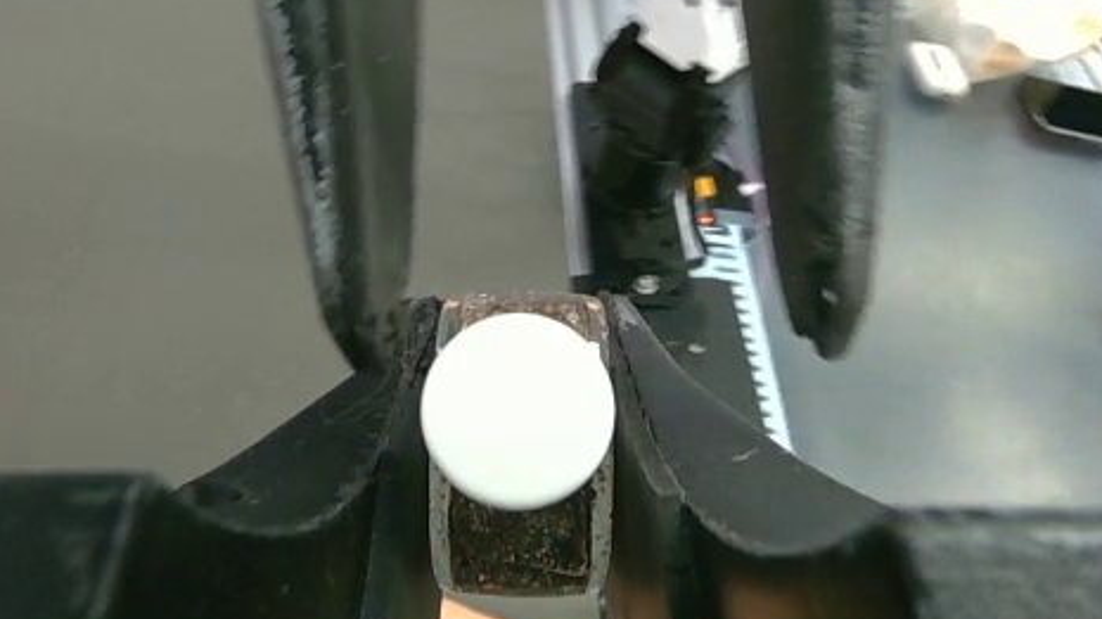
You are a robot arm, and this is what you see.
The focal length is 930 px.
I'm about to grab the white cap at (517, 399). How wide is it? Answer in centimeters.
2.0
